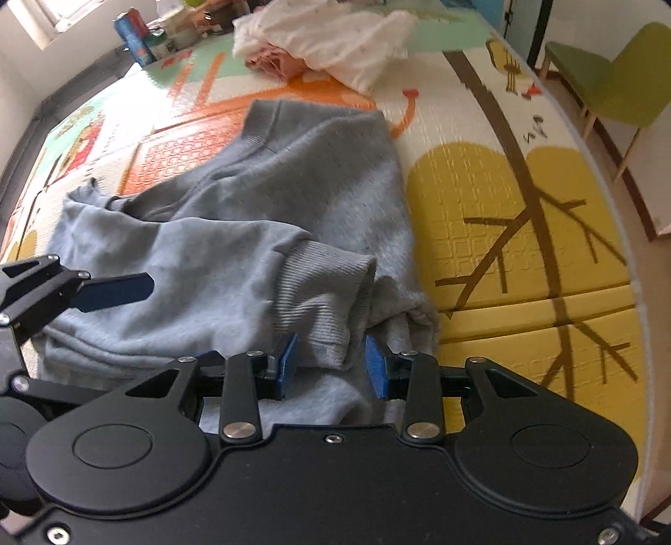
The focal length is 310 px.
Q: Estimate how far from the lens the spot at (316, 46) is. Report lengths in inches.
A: About 13.2 in
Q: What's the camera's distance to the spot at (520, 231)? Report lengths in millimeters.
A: About 263 mm
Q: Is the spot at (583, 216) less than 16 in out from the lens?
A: Yep
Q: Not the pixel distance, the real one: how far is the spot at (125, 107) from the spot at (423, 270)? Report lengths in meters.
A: About 0.646 m
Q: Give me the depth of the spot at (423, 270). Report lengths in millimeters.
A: About 263 mm
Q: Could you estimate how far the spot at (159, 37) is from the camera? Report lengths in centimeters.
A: About 47.4 cm
